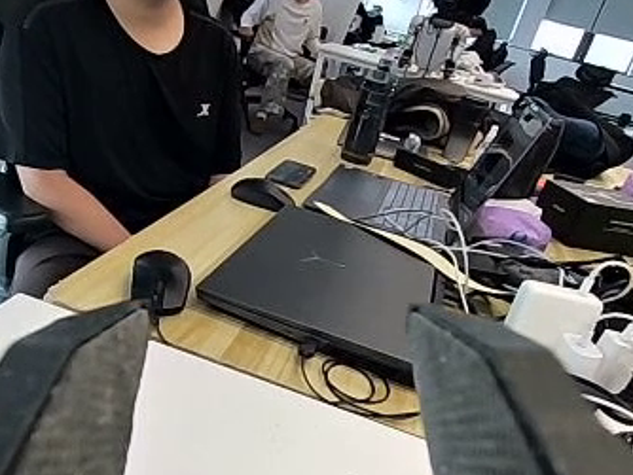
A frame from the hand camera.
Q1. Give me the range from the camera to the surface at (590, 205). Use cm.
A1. 115.5 centimetres

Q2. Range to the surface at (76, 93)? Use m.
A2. 0.957 metres

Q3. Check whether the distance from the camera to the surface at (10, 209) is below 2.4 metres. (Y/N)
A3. Y

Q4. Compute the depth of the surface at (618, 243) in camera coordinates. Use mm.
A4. 1182 millimetres

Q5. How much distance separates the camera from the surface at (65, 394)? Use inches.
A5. 2.6 inches

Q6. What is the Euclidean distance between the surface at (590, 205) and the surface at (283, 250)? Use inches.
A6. 28.1 inches

